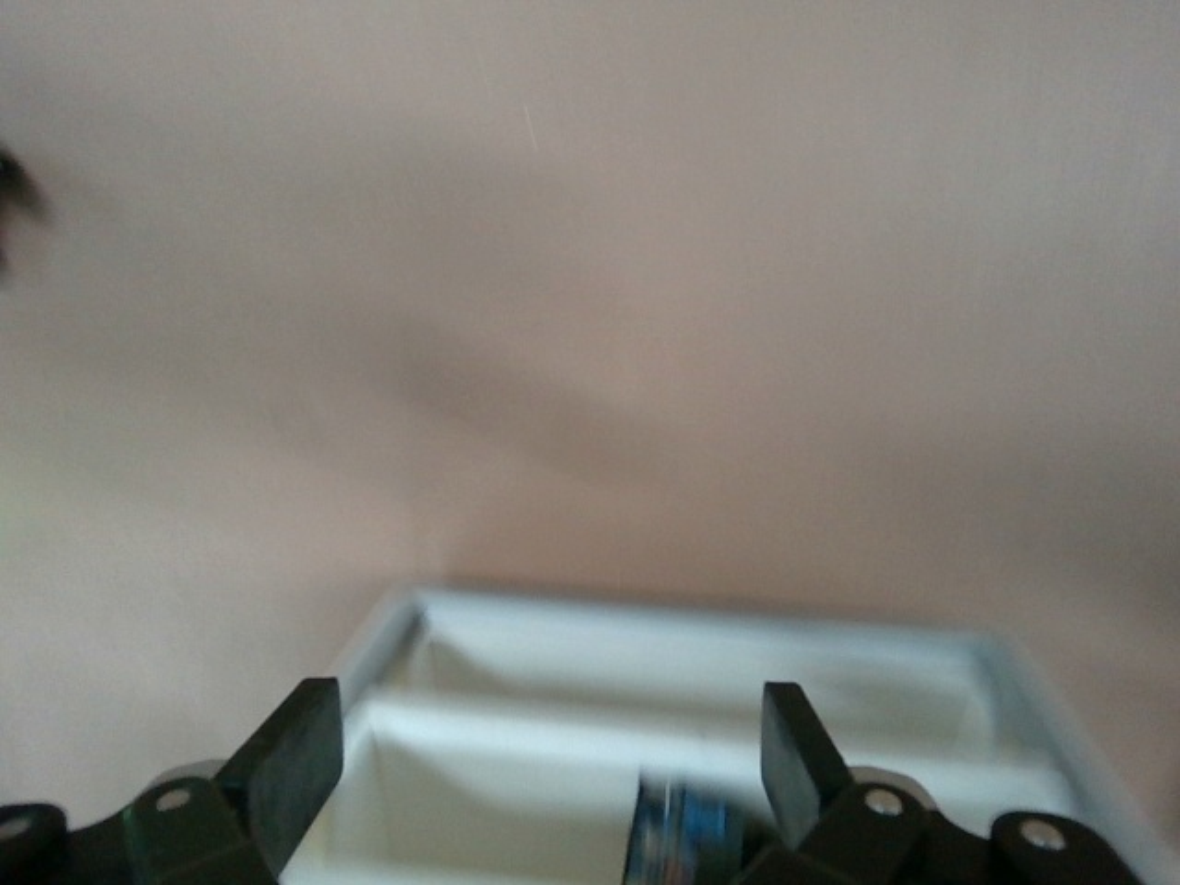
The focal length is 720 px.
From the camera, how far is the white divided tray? roughly 267 mm
